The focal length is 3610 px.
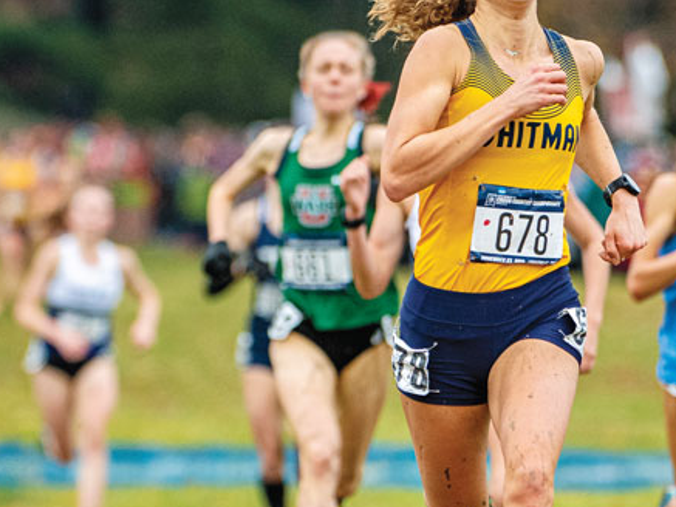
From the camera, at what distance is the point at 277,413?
795 inches

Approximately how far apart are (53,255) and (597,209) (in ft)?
105

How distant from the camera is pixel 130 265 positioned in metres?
22.8

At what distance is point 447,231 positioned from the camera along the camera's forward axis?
11045 millimetres

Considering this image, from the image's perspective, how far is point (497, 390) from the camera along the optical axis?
432 inches

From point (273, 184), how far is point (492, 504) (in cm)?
414

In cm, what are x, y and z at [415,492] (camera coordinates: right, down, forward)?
(56, 173, 2603)

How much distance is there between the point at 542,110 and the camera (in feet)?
35.5

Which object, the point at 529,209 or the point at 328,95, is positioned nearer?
the point at 529,209

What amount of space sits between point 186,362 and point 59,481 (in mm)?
14753

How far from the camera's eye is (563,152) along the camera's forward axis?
10990 millimetres

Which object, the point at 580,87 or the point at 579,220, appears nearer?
the point at 580,87

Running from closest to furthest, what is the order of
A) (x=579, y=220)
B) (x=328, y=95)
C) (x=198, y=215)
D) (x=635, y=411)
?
(x=579, y=220)
(x=328, y=95)
(x=635, y=411)
(x=198, y=215)

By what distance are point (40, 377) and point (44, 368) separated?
114 mm

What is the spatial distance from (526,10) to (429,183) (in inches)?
26.8

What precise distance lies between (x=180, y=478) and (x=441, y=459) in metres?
16.5

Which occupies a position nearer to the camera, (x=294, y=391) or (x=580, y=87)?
(x=580, y=87)

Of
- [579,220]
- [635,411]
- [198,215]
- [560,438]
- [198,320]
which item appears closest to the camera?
[560,438]

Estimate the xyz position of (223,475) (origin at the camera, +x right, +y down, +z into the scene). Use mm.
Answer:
(-884, 1715, 27883)

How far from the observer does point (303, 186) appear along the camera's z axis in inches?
627

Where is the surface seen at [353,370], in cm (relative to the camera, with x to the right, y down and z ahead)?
(7, 52, 1592)

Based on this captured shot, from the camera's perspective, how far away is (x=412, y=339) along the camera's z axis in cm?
1117

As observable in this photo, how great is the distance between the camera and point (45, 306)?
22.3 meters
